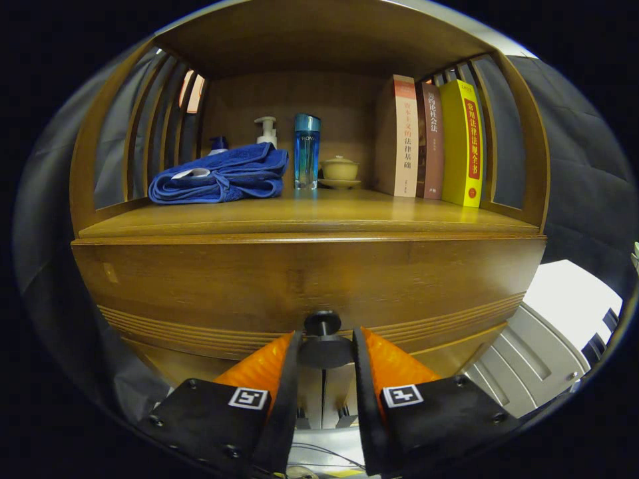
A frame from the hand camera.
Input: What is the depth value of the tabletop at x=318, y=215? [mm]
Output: ~171mm
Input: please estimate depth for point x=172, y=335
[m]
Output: ~0.160m
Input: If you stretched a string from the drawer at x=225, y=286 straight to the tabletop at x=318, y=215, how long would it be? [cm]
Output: ~9.5cm
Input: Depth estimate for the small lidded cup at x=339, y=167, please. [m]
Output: ~0.415m
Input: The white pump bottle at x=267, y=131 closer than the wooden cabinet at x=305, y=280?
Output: Nope
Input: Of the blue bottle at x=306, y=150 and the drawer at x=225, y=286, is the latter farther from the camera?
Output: Nope
